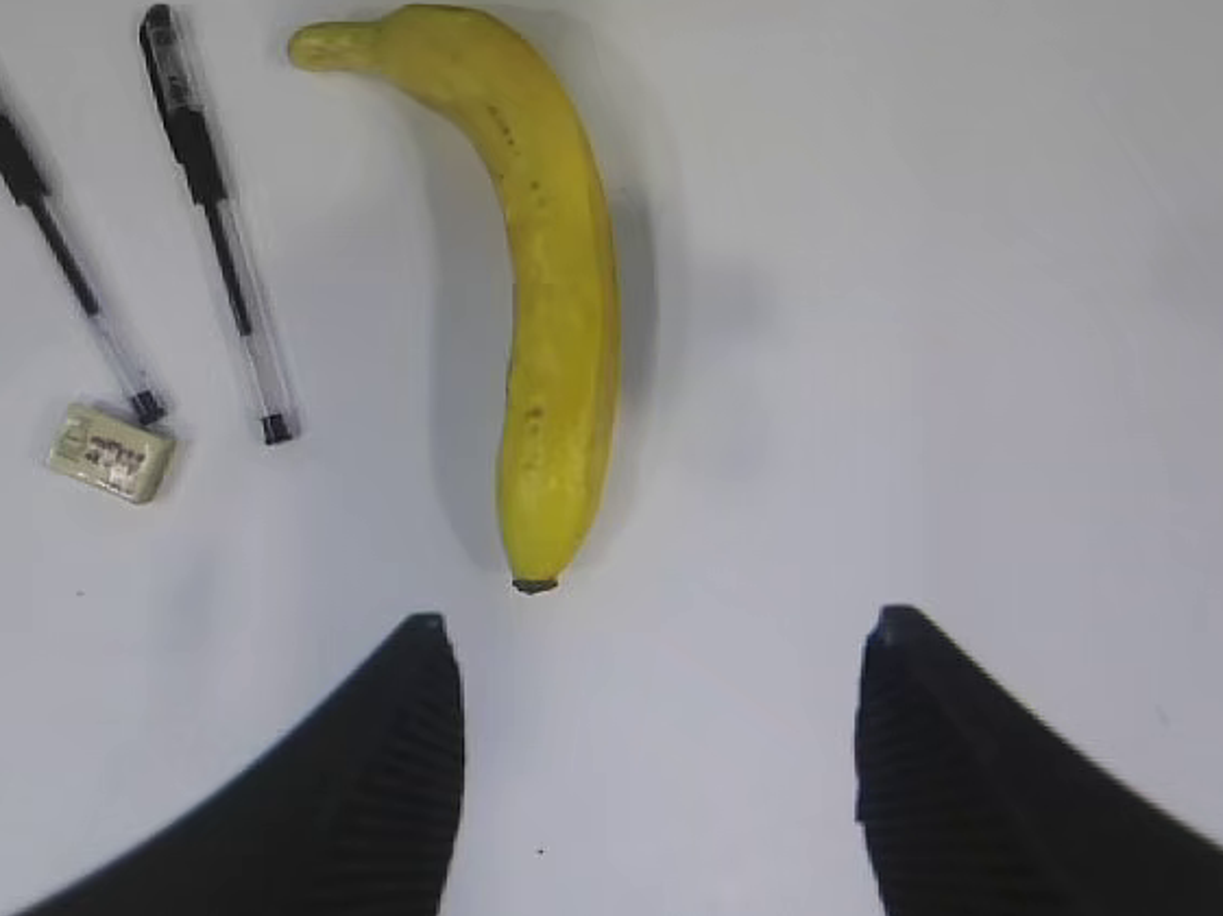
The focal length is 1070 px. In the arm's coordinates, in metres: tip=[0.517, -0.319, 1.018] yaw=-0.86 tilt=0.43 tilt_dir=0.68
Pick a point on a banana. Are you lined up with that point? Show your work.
Banana: pixel (556, 264)
Where the gripper would land: (631, 497)
Gap right in the picture ≈ -0.022 m
Gap up in the picture ≈ 0.071 m
Picture right, in the arm's axes = (cos(yaw), sin(yaw)) = (cos(-0.86), sin(-0.86)) = (0.652, -0.758)
Picture up, in the arm's axes = (-sin(yaw), cos(yaw)) = (0.758, 0.652)
Move = gap right × picture right + gap up × picture up = -0.022 × (0.652, -0.758) + 0.071 × (0.758, 0.652) = (0.039, 0.063) m
Goal = tip + move = (0.517, -0.319) + (0.039, 0.063) = (0.556, -0.256) m
Length of the move = √(0.039² + 0.063²) = 0.074 m
Lined up (within 0.02 m)? 0.074 ≥ 0.02, so no
